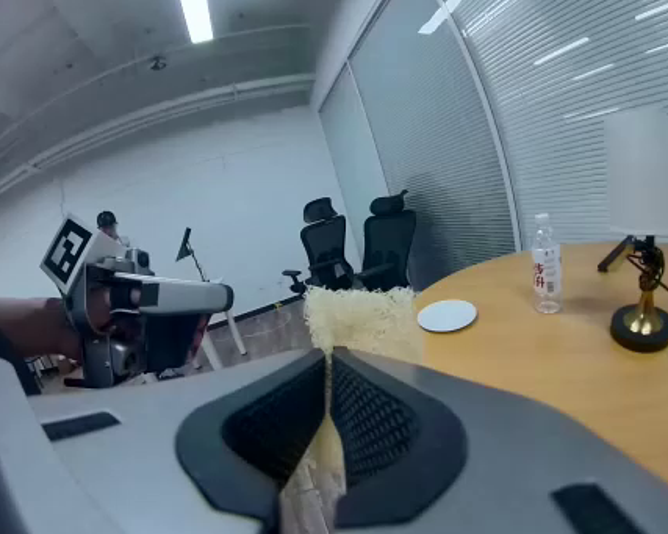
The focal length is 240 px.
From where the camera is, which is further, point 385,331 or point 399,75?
point 399,75

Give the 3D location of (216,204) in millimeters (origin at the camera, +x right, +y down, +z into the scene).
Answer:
(-1569, -805, 2879)

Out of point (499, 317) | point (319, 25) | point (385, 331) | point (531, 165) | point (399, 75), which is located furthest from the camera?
point (319, 25)

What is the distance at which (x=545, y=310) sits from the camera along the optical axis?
45.5 cm

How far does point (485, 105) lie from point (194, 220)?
3282mm

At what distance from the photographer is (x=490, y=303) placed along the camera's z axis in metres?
0.59

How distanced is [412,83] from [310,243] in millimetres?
1446

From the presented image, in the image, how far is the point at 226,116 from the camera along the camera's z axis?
268.7 centimetres

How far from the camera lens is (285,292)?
327.1cm

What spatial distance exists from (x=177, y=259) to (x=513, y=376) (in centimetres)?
234.6

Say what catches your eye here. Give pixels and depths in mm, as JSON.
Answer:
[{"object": "sponge", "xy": [351, 315], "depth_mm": 118}]

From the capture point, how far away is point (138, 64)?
155.9 cm

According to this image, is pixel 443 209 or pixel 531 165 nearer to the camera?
pixel 531 165

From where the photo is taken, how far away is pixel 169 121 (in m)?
2.51

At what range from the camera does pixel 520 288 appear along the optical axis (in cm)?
58.9

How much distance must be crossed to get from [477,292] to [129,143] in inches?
164.51

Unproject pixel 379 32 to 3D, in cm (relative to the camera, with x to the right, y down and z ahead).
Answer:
(34.0, -169.9, 121.9)

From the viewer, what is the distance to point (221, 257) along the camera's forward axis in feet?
9.86
